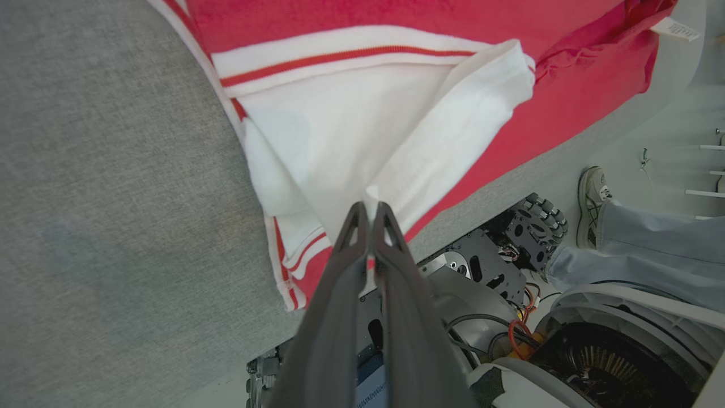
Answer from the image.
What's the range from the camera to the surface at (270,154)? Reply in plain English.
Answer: Relative to the camera, the surface at (270,154) sits at a depth of 13.2 centimeters.
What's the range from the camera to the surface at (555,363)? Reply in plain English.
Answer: Relative to the camera, the surface at (555,363) sits at a depth of 30.3 centimeters.
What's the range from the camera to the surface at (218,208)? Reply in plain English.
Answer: Relative to the camera, the surface at (218,208) sits at a depth of 13.7 centimeters.
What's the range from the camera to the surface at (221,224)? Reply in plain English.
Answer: Relative to the camera, the surface at (221,224) sits at a depth of 14.0 centimeters.
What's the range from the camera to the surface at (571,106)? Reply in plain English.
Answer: Relative to the camera, the surface at (571,106) sits at a depth of 23.1 centimeters.
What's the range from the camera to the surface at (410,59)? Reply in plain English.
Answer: Relative to the camera, the surface at (410,59) sits at a depth of 14.9 centimeters.
